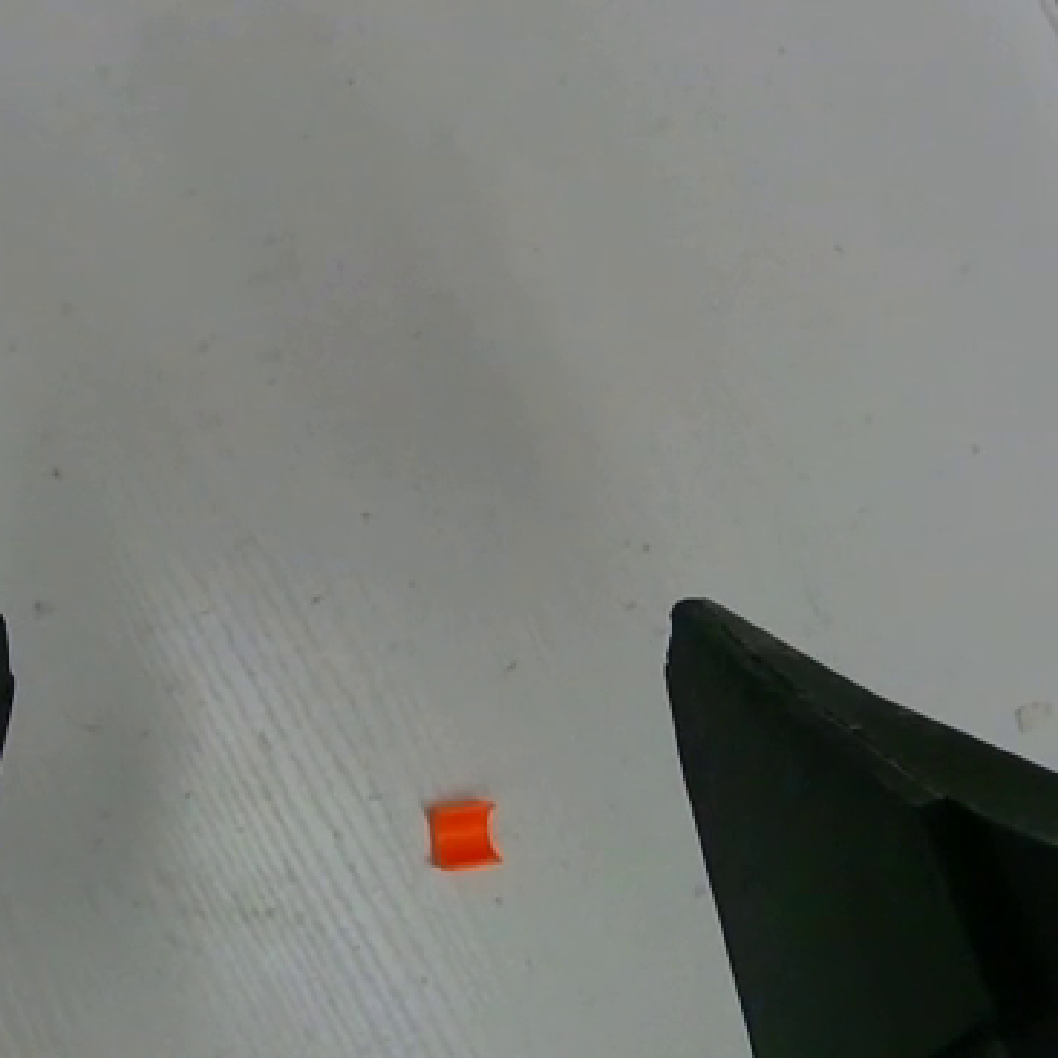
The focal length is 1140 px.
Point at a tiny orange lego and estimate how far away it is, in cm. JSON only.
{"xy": [459, 834], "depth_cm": 30.5}
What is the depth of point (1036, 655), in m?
0.39
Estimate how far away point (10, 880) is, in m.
0.27
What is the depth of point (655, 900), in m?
0.33
